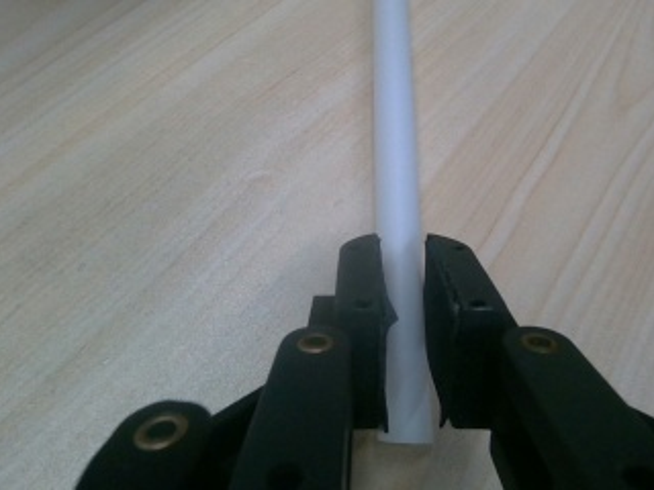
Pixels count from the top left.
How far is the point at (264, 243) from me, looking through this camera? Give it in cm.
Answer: The point at (264, 243) lies at roughly 12.0cm from the camera.
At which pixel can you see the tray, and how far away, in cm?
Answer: I can't tell, because I don't see any tray.
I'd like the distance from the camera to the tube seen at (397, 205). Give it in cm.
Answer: Relative to the camera, the tube seen at (397, 205) sits at a depth of 10.5cm.
